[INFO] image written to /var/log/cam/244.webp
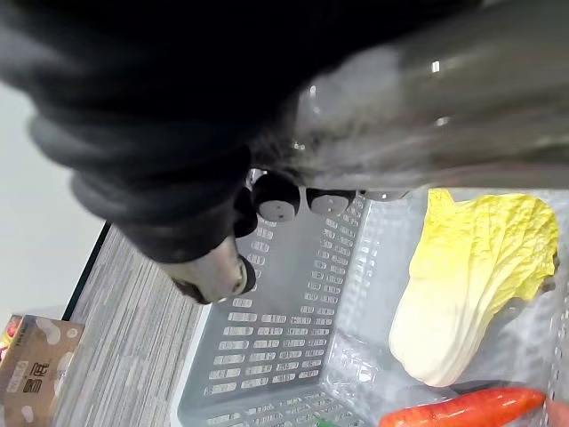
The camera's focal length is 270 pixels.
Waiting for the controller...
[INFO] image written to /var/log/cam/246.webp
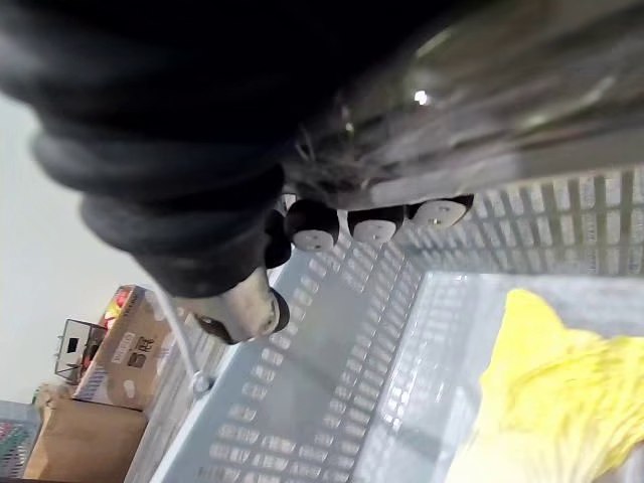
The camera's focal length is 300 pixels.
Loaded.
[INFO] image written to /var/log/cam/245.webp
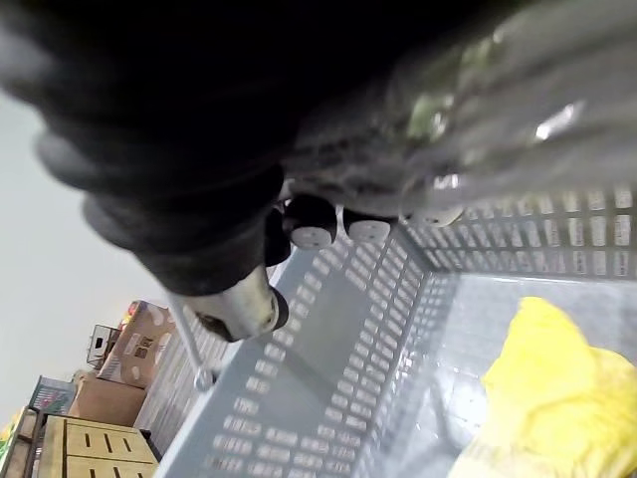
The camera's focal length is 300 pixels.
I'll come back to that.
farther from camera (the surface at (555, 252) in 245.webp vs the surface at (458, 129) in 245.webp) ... the surface at (555, 252) in 245.webp
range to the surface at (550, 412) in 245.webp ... 6.5in
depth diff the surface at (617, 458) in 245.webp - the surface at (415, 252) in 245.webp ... -7.6in
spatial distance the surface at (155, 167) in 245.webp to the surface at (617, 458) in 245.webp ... 8.4in
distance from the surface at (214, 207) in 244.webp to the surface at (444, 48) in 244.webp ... 2.0in
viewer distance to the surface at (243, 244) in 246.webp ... 2.6in
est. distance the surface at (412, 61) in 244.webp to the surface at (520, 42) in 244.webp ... 0.6in
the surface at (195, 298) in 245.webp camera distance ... 2.9in
